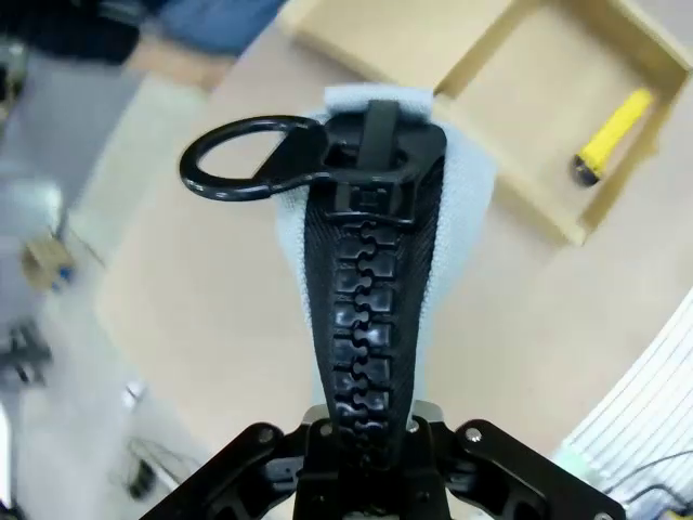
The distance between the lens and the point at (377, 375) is 90 millimeters.
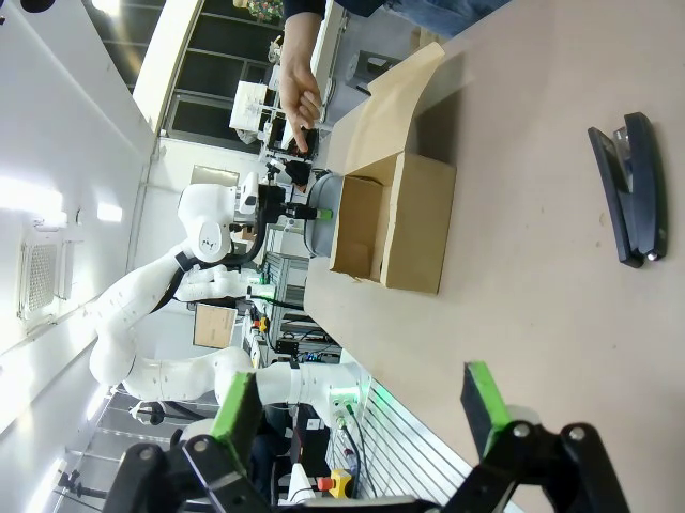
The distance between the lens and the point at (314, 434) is 2055 millimeters.
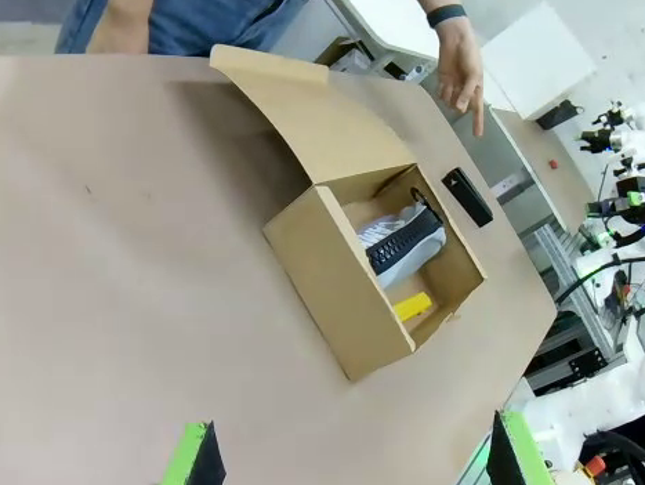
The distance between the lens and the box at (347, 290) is 470 millimeters.
